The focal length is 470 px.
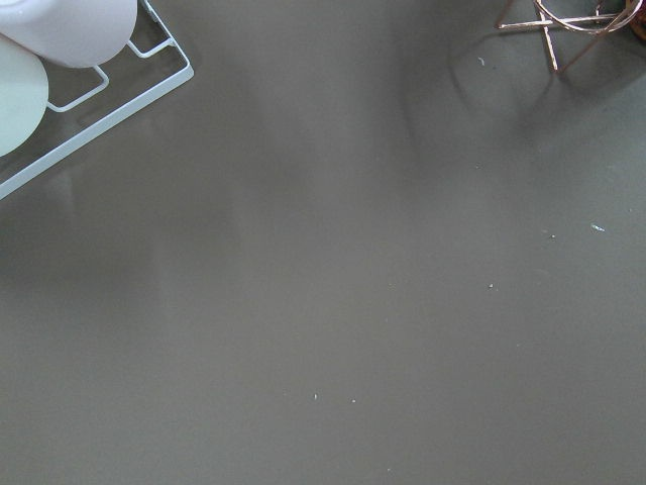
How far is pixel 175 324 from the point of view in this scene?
0.335m

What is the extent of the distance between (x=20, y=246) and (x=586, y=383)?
1.386 feet

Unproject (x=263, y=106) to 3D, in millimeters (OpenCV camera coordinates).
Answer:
(-46, -107, 361)

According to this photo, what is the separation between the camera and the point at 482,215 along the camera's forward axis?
13.99 inches

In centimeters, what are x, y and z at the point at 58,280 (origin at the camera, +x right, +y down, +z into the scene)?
(-19.0, 2.5, 33.6)

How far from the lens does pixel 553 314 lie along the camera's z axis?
34.7cm

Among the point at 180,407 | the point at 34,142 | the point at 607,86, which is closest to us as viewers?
the point at 180,407

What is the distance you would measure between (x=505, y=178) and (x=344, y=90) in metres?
0.141

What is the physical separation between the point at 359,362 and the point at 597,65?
30.4cm

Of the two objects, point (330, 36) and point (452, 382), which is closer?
point (452, 382)

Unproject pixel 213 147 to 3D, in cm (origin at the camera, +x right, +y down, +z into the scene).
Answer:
(-8.3, -7.4, 35.5)

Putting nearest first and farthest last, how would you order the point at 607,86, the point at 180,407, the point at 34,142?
the point at 180,407, the point at 34,142, the point at 607,86

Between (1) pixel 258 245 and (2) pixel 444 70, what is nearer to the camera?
(1) pixel 258 245

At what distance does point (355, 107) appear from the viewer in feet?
1.194

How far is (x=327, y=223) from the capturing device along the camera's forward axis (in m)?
0.350

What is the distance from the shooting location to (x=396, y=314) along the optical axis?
342 mm

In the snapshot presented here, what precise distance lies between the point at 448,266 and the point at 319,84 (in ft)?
0.562

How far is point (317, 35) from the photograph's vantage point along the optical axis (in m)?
0.372

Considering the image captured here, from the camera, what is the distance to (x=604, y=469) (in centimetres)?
33.2

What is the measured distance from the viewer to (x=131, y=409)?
32.5 cm

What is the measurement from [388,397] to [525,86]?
26.4 centimetres

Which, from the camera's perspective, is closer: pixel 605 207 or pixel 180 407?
pixel 180 407

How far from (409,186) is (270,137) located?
0.112 meters
